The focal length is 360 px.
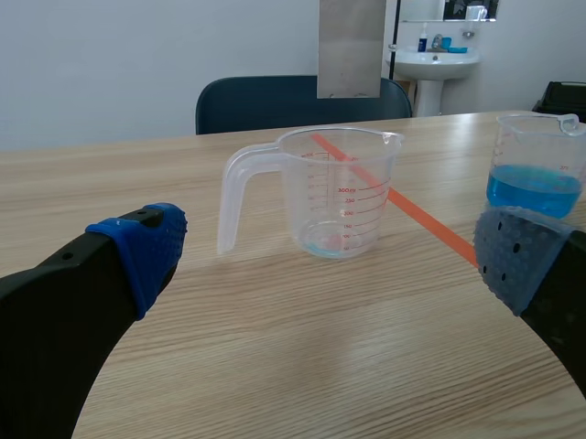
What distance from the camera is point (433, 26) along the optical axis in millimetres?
2052

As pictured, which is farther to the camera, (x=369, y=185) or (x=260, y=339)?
(x=369, y=185)

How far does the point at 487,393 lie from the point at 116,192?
1.298 ft

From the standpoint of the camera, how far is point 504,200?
0.345 meters

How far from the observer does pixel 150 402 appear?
180 mm

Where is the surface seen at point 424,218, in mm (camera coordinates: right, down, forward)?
(125, -8, 352)

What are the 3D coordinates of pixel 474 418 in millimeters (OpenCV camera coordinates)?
(86, 93, 172)

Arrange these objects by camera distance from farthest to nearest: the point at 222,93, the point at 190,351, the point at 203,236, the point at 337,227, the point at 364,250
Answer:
1. the point at 222,93
2. the point at 203,236
3. the point at 364,250
4. the point at 337,227
5. the point at 190,351

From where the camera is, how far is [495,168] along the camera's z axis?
348 mm

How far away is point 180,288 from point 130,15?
2.910ft

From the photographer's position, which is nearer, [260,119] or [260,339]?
[260,339]

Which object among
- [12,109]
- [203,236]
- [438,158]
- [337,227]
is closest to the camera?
[337,227]

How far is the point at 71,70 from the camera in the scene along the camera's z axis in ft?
2.798

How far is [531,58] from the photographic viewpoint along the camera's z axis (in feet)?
6.841

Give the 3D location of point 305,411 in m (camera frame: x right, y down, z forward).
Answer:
(0.005, 0.091, 0.176)

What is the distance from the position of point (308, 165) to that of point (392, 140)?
8.4 centimetres

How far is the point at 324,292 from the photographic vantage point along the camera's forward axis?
0.836 ft

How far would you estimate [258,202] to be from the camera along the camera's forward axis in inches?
15.06

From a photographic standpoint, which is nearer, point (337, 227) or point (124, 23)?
point (337, 227)

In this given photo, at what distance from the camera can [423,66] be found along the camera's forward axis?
6.688 feet

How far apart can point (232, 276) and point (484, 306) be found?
17.9 centimetres

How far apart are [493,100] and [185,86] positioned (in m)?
1.977

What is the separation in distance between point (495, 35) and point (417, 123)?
1.844 m
